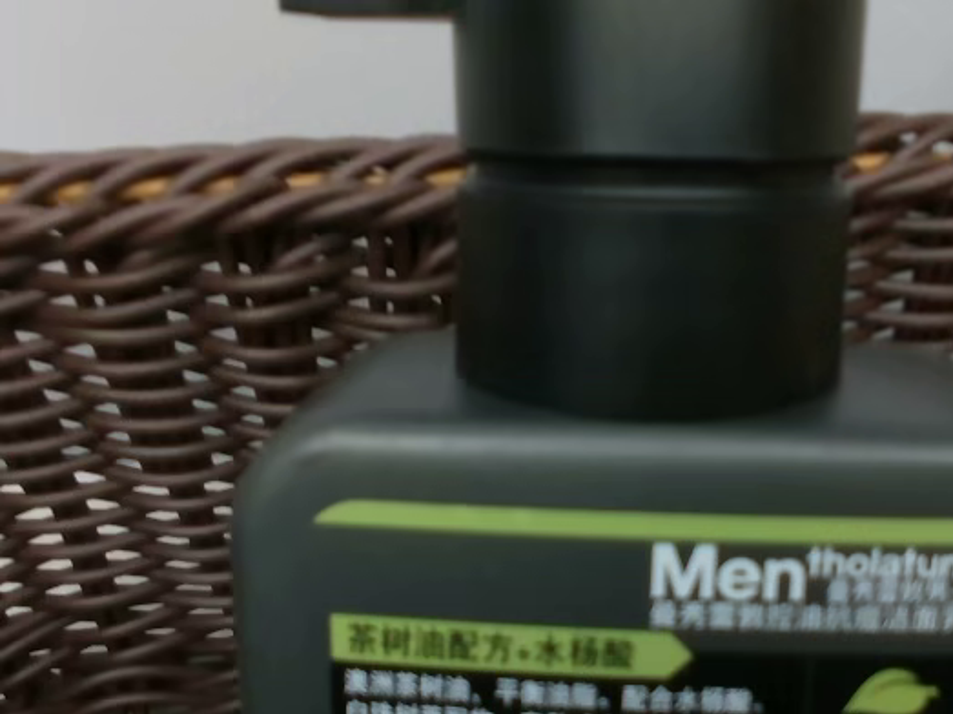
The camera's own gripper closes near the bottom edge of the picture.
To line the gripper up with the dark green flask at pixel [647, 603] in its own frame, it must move 0.038 meters up.
